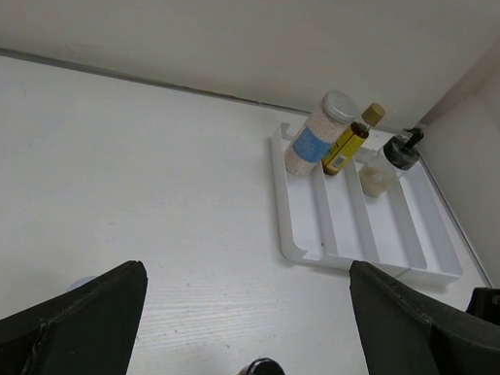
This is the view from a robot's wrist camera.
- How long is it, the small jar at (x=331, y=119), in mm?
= 157
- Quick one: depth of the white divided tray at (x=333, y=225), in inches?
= 25.5
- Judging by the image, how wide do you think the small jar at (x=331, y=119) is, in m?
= 0.054
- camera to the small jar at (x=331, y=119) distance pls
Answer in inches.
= 22.5
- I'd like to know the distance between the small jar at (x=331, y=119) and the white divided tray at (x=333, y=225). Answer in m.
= 0.178
